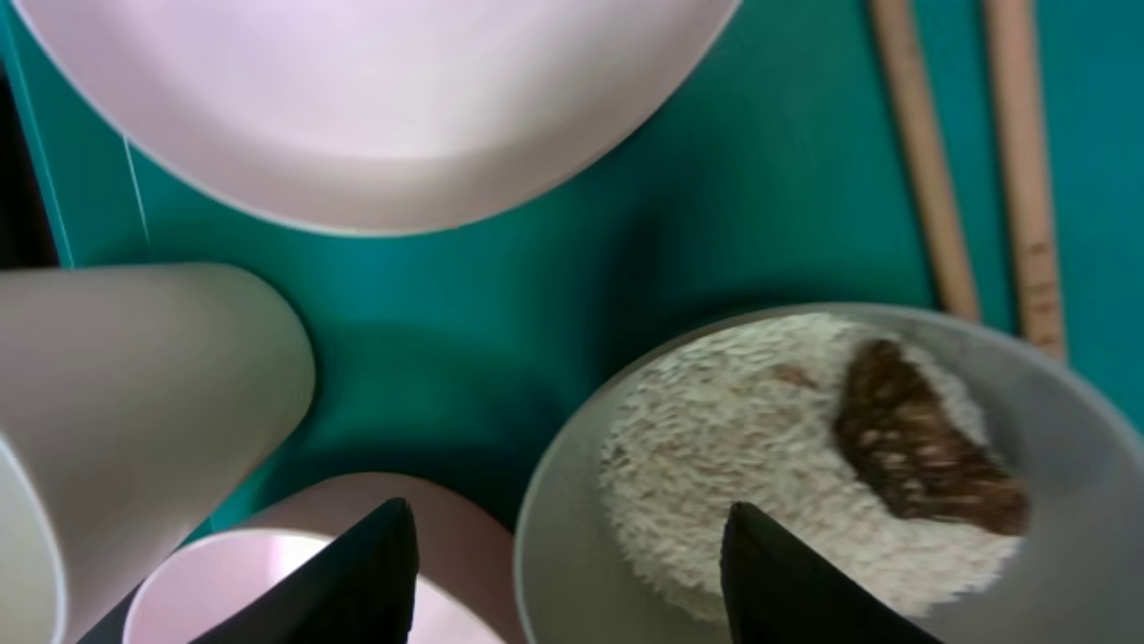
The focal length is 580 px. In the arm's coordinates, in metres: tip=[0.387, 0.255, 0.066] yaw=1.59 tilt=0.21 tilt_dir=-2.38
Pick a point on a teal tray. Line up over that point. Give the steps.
Teal tray: pixel (740, 213)
Spot straight below the gripper: (599, 395)
Error right in the picture ~ 0.033 m
Error up in the picture ~ 0.045 m
Picture right, in the arm's axes = (cos(yaw), sin(yaw)) = (cos(1.59), sin(1.59)) = (-0.019, 1.000)
Picture up, in the arm's axes = (-sin(yaw), cos(yaw)) = (-1.000, -0.019)
Move = error right * picture right + error up * picture up = 0.033 * (-0.019, 1.000) + 0.045 * (-1.000, -0.019) = (-0.046, 0.032) m
Target = tip + move = (0.387, 0.255) + (-0.046, 0.032) = (0.341, 0.287) m
Length of the move = sqrt((-0.046)**2 + 0.032**2) = 0.056 m
Lined up already (within 0.02 m)? 0.056 >= 0.02, so no
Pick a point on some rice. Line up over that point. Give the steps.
Rice: pixel (721, 439)
Spot straight below the gripper: (599, 395)
Error right in the picture ~ 0.032 m
Error up in the picture ~ -0.013 m
Picture right, in the arm's axes = (cos(yaw), sin(yaw)) = (cos(1.59), sin(1.59)) = (-0.019, 1.000)
Picture up, in the arm's axes = (-sin(yaw), cos(yaw)) = (-1.000, -0.019)
Move = error right * picture right + error up * picture up = 0.032 * (-0.019, 1.000) + (-0.013) * (-1.000, -0.019) = (0.012, 0.032) m
Target = tip + move = (0.387, 0.255) + (0.012, 0.032) = (0.399, 0.287) m
Length of the move = sqrt(0.012**2 + 0.032**2) = 0.034 m
Lined up already (within 0.02 m)? 0.034 >= 0.02, so no
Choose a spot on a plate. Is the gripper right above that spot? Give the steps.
Plate: pixel (383, 117)
Spot straight below the gripper: (599, 395)
Error right in the picture ~ -0.054 m
Error up in the picture ~ 0.068 m
Picture right, in the arm's axes = (cos(yaw), sin(yaw)) = (cos(1.59), sin(1.59)) = (-0.019, 1.000)
Picture up, in the arm's axes = (-sin(yaw), cos(yaw)) = (-1.000, -0.019)
Move = error right * picture right + error up * picture up = -0.054 * (-0.019, 1.000) + 0.068 * (-1.000, -0.019) = (-0.067, -0.055) m
Target = tip + move = (0.387, 0.255) + (-0.067, -0.055) = (0.320, 0.200) m
Length of the move = sqrt((-0.067)**2 + (-0.055)**2) = 0.087 m
Lined up (within 0.02 m)? 0.087 >= 0.02, so no
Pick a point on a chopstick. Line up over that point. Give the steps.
Chopstick: pixel (1010, 29)
Spot straight below the gripper: (599, 395)
Error right in the picture ~ 0.084 m
Error up in the picture ~ 0.084 m
Picture right, in the arm's axes = (cos(yaw), sin(yaw)) = (cos(1.59), sin(1.59)) = (-0.019, 1.000)
Picture up, in the arm's axes = (-sin(yaw), cos(yaw)) = (-1.000, -0.019)
Move = error right * picture right + error up * picture up = 0.084 * (-0.019, 1.000) + 0.084 * (-1.000, -0.019) = (-0.086, 0.082) m
Target = tip + move = (0.387, 0.255) + (-0.086, 0.082) = (0.301, 0.337) m
Length of the move = sqrt((-0.086)**2 + 0.082**2) = 0.119 m
Lined up already (within 0.02 m)? 0.119 >= 0.02, so no
